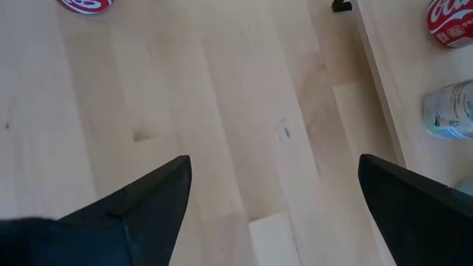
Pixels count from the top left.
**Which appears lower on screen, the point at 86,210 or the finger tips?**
the point at 86,210

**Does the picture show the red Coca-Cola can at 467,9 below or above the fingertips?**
above

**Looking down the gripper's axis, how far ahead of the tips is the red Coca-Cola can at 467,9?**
17.4cm

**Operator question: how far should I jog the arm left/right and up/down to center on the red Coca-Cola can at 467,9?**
right: 19.7cm, then up: 7.4cm

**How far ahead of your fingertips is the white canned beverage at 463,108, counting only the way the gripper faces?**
12.7cm

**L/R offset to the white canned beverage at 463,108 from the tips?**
right: 18.3cm

